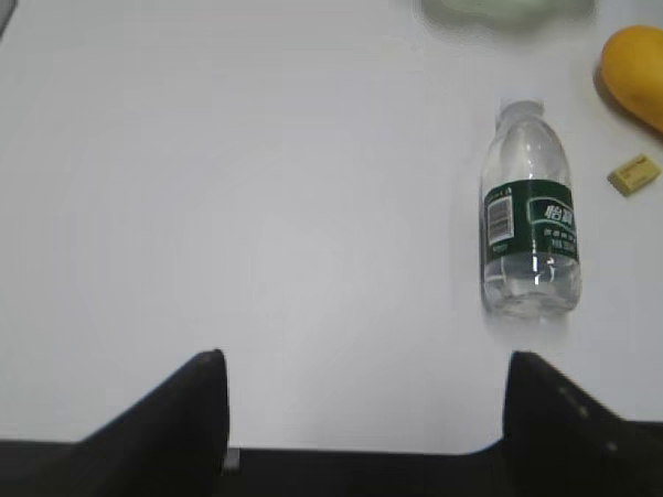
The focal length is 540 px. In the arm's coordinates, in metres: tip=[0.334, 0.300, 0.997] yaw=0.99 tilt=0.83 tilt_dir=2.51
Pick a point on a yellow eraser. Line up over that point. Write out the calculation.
Yellow eraser: at (641, 171)
Spot straight below the gripper: (337, 477)
Offset right in the picture ≈ 0.228 m
Offset up in the picture ≈ 0.219 m
Picture right, in the arm's axes = (cos(yaw), sin(yaw)) = (cos(0.99), sin(0.99)) = (0.549, 0.836)
Picture up, in the arm's axes = (-sin(yaw), cos(yaw)) = (-0.836, 0.549)
Move = offset right * picture right + offset up * picture up = 0.228 * (0.549, 0.836) + 0.219 * (-0.836, 0.549) = (-0.058, 0.311) m
Goal = tip + move = (0.334, 0.300) + (-0.058, 0.311) = (0.276, 0.611) m
Length of the move = sqrt((-0.058)^2 + 0.311^2) = 0.316 m
Already lined up (within 0.02 m)? 0.316 >= 0.02, so no
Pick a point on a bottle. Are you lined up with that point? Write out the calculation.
Bottle: at (527, 223)
Spot straight below the gripper: (337, 477)
Offset right in the picture ≈ 0.117 m
Offset up in the picture ≈ 0.148 m
Picture right, in the arm's axes = (cos(yaw), sin(yaw)) = (cos(0.99), sin(0.99)) = (0.549, 0.836)
Picture up, in the arm's axes = (-sin(yaw), cos(yaw)) = (-0.836, 0.549)
Move = offset right * picture right + offset up * picture up = 0.117 * (0.549, 0.836) + 0.148 * (-0.836, 0.549) = (-0.059, 0.179) m
Goal = tip + move = (0.334, 0.300) + (-0.059, 0.179) = (0.275, 0.479) m
Length of the move = sqrt((-0.059)^2 + 0.179^2) = 0.188 m
Lined up (within 0.02 m)? 0.188 >= 0.02, so no
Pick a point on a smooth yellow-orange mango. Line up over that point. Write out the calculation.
Smooth yellow-orange mango: at (653, 72)
Spot straight below the gripper: (337, 477)
Offset right in the picture ≈ 0.234 m
Offset up in the picture ≈ 0.288 m
Picture right, in the arm's axes = (cos(yaw), sin(yaw)) = (cos(0.99), sin(0.99)) = (0.549, 0.836)
Picture up, in the arm's axes = (-sin(yaw), cos(yaw)) = (-0.836, 0.549)
Move = offset right * picture right + offset up * picture up = 0.234 * (0.549, 0.836) + 0.288 * (-0.836, 0.549) = (-0.112, 0.354) m
Goal = tip + move = (0.334, 0.300) + (-0.112, 0.354) = (0.222, 0.654) m
Length of the move = sqrt((-0.112)^2 + 0.354^2) = 0.371 m
Already lined up (within 0.02 m)? 0.371 >= 0.02, so no
